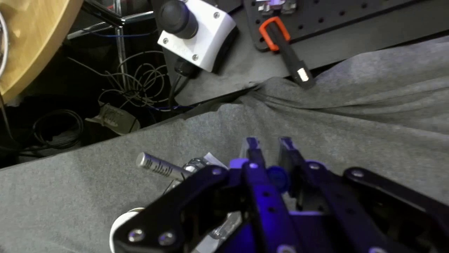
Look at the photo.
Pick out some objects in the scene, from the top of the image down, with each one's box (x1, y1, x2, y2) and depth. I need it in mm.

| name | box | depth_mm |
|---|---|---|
| silver metal tube | [114, 0, 128, 87] | 1259 |
| silver metal tube | [123, 11, 155, 25] | 1189 |
| orange and black clamp | [259, 17, 315, 89] | 330 |
| silver metal tube | [67, 22, 113, 40] | 1282 |
| black cable | [168, 75, 182, 111] | 393 |
| gray shoe | [86, 102, 141, 135] | 1260 |
| black cable | [32, 109, 84, 149] | 625 |

